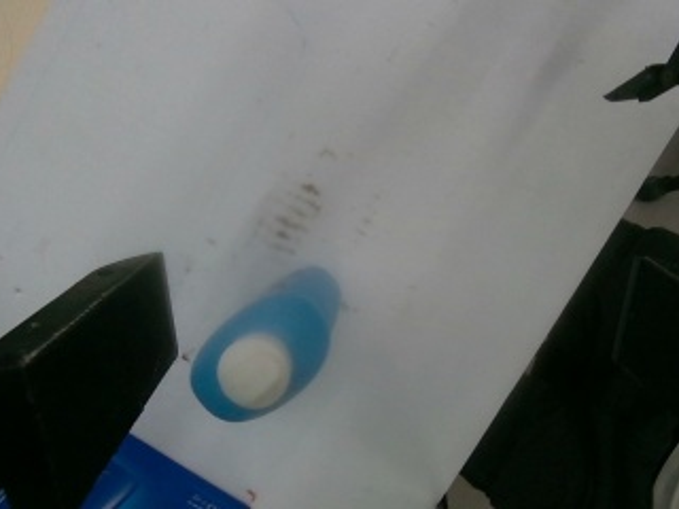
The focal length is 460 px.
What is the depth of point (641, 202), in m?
1.09
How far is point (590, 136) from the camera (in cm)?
38.6
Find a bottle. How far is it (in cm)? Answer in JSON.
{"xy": [266, 348], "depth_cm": 20.4}
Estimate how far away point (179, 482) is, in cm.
38.5
